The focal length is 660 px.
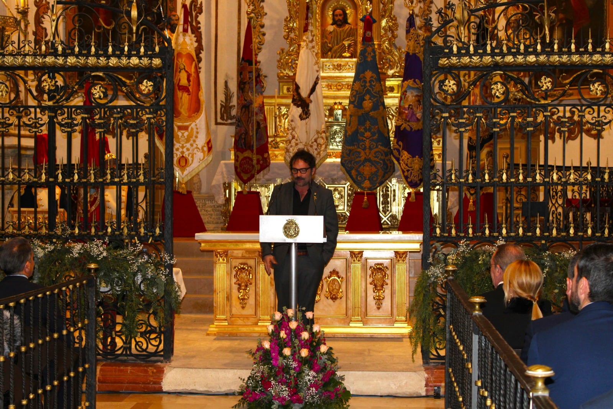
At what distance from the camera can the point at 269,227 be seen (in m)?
4.41

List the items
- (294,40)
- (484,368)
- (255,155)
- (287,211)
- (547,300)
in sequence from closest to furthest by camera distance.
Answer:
(484,368) < (547,300) < (287,211) < (255,155) < (294,40)

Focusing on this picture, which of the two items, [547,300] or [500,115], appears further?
[500,115]

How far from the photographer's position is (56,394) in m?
3.64

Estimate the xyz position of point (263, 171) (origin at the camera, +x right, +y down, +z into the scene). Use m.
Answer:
(-0.67, -0.50, 10.06)

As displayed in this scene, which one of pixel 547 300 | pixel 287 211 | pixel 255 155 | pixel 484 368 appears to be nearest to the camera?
pixel 484 368

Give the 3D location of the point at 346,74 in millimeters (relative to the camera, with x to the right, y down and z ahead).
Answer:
(701, -2294, 11625)

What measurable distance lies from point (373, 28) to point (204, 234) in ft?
21.7

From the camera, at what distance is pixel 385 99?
1130cm

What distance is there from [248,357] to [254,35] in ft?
16.4

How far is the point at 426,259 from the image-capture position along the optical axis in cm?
545

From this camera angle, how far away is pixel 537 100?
5.38 meters

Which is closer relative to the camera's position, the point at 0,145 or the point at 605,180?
the point at 605,180

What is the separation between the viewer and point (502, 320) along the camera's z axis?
3.49 meters

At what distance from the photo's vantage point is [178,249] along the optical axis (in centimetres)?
911

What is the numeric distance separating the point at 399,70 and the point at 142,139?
16.0ft

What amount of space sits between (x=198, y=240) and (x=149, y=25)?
2239 millimetres

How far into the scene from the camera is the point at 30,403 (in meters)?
3.26

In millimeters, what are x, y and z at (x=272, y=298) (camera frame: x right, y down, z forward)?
(-347, 952, 6652)

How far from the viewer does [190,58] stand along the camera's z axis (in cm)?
891

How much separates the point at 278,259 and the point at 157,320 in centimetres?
119

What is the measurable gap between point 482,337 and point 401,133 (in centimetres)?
525
